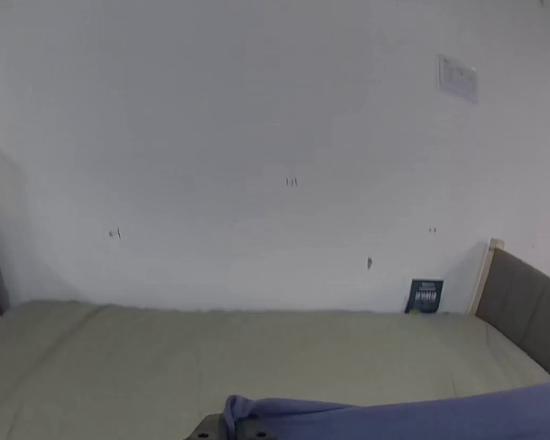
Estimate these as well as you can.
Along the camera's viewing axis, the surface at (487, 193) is 115.9 cm out.
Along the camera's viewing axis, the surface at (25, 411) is 42.9 cm out.
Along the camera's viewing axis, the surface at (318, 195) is 108.5 cm out.
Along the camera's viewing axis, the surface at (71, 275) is 103.1 cm out.
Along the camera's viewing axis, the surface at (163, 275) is 107.6 cm out.
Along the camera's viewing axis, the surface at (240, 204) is 106.0 cm out.
